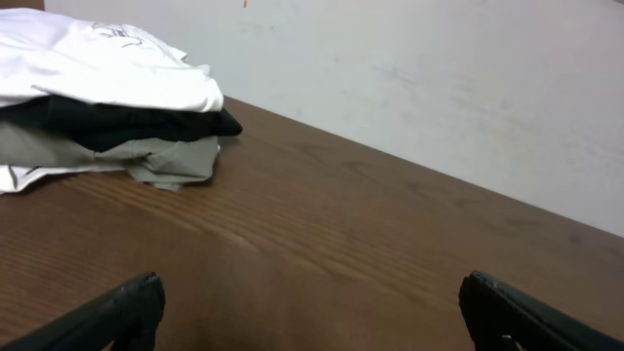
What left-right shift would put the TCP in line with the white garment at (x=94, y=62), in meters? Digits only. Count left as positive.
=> 0.207
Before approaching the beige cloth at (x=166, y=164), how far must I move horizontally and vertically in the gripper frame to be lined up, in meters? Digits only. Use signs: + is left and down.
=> [0.151, 0.058]
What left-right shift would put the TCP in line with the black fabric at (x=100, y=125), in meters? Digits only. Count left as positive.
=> 0.191
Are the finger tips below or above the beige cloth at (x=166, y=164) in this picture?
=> below
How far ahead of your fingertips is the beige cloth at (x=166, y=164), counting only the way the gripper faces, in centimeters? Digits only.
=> 22.3
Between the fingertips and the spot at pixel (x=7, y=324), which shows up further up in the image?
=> the fingertips
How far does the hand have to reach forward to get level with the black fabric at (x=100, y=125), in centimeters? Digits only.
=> 20.1
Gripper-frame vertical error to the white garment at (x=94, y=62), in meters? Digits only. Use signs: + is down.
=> -0.038
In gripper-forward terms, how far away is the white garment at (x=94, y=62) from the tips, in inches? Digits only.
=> 9.4
